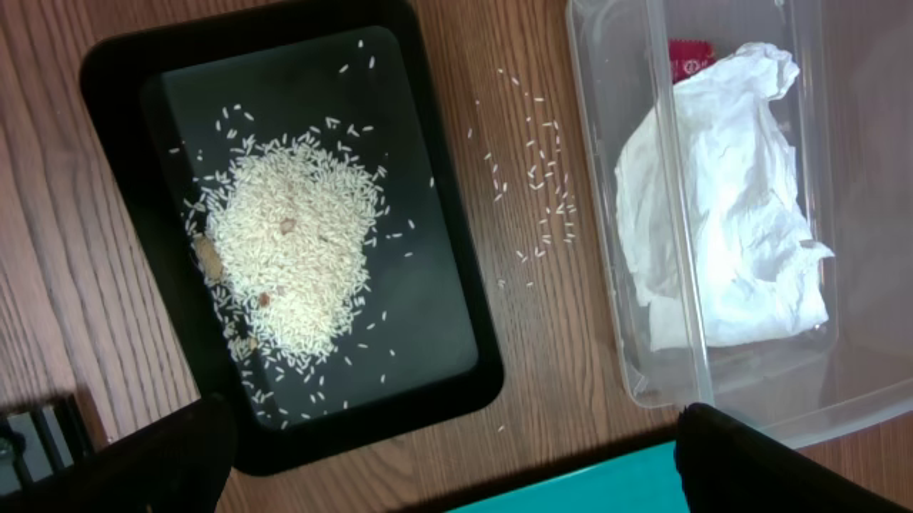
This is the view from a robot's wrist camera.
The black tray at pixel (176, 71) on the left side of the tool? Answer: yep
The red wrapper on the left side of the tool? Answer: nope
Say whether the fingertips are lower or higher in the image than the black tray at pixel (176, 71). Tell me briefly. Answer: The fingertips are lower in the image.
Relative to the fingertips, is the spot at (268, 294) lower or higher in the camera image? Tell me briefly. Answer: The spot at (268, 294) is higher in the camera image.
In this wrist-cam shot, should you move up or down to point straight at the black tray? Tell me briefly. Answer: Up in the wrist-cam view.
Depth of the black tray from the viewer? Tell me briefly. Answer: Its depth is about 28.5 centimeters.
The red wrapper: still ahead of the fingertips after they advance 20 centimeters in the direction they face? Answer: yep
